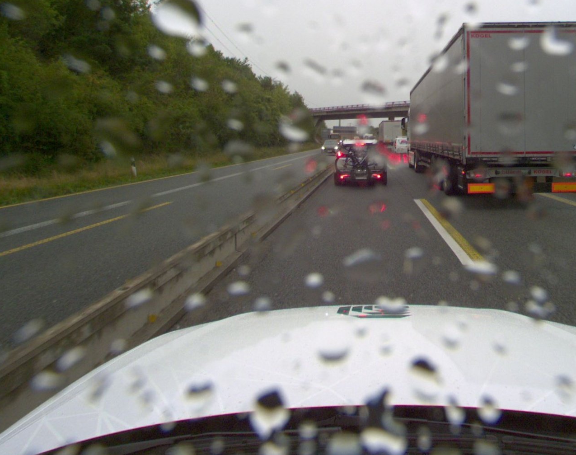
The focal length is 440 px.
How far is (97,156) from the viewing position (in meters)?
21.6

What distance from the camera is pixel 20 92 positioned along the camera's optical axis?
1634 centimetres

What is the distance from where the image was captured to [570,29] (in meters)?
7.57

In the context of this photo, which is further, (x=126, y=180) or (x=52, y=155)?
(x=52, y=155)

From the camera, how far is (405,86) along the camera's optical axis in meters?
8.63

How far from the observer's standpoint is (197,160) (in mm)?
29656

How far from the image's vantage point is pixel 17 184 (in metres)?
14.2

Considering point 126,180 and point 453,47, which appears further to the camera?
point 126,180

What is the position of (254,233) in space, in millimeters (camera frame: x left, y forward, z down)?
(418, 6538, 51)

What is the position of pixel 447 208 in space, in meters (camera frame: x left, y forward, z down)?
(-3.41, 9.00, -0.36)

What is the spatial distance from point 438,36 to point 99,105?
18.8 m

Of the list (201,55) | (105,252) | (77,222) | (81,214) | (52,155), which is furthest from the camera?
(201,55)

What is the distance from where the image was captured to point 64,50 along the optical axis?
87.4 ft

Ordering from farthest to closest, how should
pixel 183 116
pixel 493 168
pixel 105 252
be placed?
pixel 183 116
pixel 493 168
pixel 105 252

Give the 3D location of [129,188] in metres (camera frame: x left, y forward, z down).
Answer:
(5.04, 15.69, -1.40)

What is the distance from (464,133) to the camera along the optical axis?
27.9ft

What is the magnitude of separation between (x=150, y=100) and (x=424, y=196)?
2260cm

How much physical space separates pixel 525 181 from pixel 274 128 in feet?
162

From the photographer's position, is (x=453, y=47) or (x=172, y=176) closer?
(x=453, y=47)

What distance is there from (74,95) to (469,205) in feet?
52.1

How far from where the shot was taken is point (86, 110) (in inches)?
862

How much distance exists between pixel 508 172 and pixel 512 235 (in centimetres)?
480

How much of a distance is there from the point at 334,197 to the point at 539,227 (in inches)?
228
